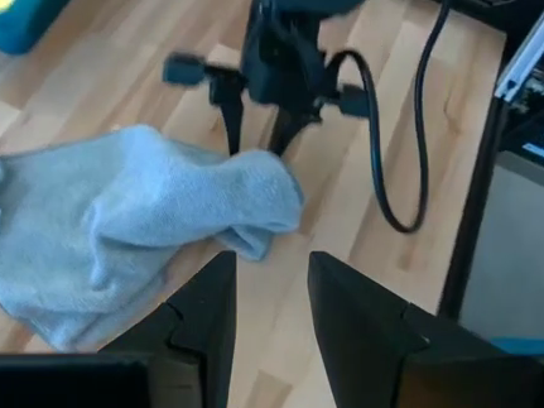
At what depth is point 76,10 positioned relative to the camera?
0.433 meters

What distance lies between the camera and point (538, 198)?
57.39 inches

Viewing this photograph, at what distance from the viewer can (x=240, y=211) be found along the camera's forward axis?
32.9cm

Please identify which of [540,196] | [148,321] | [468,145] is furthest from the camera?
[540,196]

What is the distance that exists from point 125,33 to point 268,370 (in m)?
0.374

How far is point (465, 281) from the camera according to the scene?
0.407 m

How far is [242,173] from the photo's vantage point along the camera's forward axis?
1.053ft

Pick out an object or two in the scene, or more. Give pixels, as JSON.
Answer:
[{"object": "thin black cable", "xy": [378, 161]}]

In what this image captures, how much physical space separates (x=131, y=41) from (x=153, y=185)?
0.667 ft

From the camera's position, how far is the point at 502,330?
1.268 meters

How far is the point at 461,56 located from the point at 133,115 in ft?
1.294

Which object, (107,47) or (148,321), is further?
(107,47)

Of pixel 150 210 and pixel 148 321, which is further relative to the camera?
pixel 150 210

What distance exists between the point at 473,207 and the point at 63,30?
18.63 inches

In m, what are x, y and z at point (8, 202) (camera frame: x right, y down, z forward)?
(-0.237, -0.001, 0.348)

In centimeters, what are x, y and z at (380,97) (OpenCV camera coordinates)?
(12.0, -11.9, 46.5)

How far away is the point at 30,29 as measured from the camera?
38.9 centimetres

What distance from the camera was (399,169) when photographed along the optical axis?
437mm
